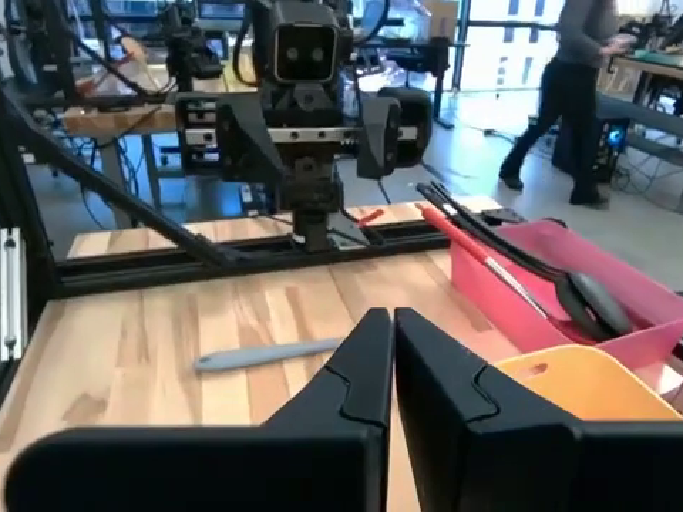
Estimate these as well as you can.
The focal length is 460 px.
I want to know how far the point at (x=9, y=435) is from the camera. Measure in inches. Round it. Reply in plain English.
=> The point at (x=9, y=435) appears at a camera distance of 17in.
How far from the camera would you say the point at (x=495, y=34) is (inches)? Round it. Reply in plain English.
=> The point at (x=495, y=34) has a depth from the camera of 187in.
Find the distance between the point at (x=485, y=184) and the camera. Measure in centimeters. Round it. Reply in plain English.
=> The z-distance from the camera to the point at (x=485, y=184) is 323cm.
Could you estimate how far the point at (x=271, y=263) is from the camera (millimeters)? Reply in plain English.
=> Seen from the camera, the point at (x=271, y=263) lies at a depth of 675mm.
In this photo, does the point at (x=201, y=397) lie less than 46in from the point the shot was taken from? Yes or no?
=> yes
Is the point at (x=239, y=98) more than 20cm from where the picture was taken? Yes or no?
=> yes
